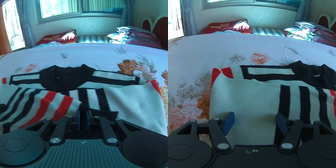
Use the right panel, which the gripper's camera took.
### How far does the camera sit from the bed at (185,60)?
27.5 cm

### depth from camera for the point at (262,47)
34.2 cm

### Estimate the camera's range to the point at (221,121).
10.6 cm

